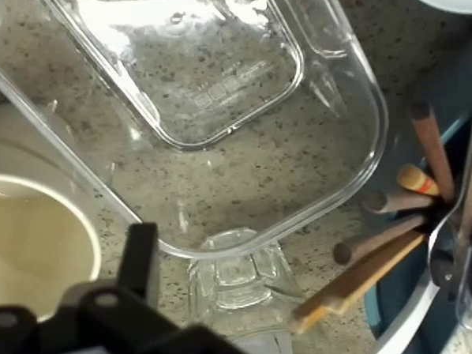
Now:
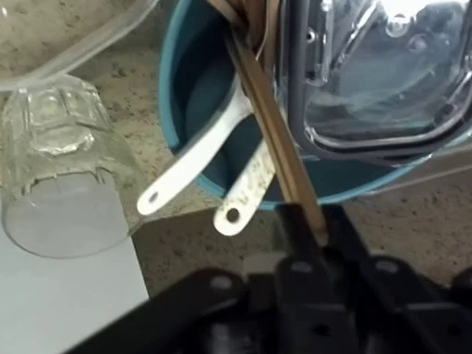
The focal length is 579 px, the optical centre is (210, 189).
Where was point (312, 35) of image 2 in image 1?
out of view
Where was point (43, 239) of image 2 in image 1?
out of view
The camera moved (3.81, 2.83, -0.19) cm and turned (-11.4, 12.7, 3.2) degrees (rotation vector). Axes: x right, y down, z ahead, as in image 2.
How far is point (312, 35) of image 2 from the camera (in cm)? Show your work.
Match in image 1: out of view, so can't triangulate
Depth by eye ≈ 32.7 cm
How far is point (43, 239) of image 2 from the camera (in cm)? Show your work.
Match in image 1: out of view, so can't triangulate
Depth by eye ≈ 37.4 cm
